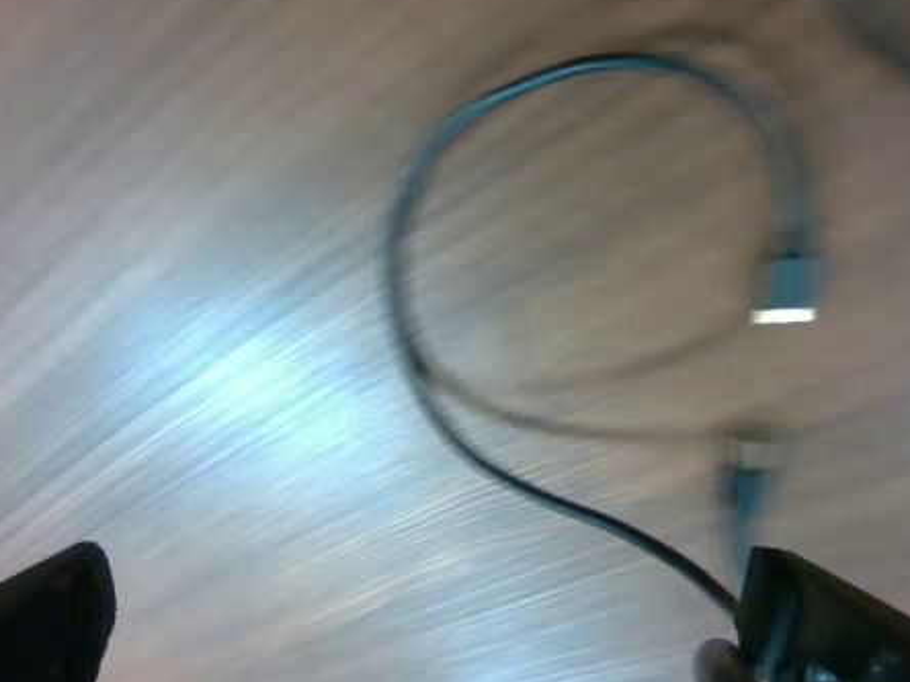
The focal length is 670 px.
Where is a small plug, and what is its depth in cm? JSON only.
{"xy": [792, 273], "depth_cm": 24.0}
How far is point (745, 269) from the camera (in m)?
0.246
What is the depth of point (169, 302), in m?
0.338
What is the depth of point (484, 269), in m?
0.280
